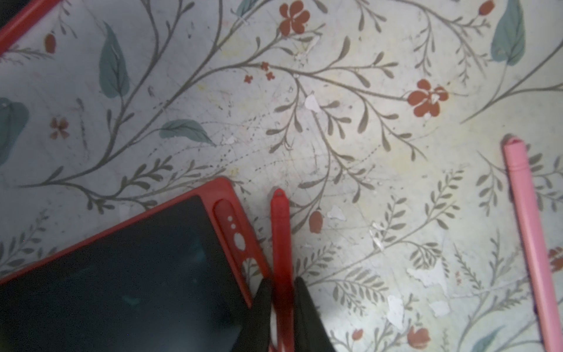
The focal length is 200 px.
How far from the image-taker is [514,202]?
100 millimetres

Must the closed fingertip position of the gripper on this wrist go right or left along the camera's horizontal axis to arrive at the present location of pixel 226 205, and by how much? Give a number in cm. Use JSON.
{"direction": "left", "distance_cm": 2.7}

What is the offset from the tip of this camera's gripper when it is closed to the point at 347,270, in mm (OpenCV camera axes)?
(34, -5, 5)

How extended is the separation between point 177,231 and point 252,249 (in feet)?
0.12

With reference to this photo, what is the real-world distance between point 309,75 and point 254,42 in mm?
30

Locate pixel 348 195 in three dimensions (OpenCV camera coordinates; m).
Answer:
(0.033, 0.009, 0.099)

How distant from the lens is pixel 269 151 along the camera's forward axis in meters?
0.10

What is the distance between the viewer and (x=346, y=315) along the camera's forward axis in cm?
10.2

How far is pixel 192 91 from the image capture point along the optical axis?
95mm

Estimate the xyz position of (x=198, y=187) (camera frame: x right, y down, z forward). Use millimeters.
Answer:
(-40, 5, 96)

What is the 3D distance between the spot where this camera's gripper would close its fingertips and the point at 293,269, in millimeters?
10

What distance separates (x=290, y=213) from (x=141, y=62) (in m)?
0.10

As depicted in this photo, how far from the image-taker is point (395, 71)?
0.10 m

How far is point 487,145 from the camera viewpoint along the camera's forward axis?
98 millimetres

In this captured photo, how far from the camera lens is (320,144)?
97 millimetres

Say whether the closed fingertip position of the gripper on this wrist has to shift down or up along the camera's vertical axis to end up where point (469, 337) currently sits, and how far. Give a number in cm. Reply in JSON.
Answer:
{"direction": "down", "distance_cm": 2.9}

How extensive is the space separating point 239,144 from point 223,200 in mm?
27

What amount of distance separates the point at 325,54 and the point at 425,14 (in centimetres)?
5.1

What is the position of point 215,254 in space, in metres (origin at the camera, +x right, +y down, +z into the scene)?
(-0.032, 0.036, 0.096)

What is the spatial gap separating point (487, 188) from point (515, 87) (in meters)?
0.05

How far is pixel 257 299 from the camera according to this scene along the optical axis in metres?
0.08

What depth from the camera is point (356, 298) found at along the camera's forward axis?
10.1 centimetres
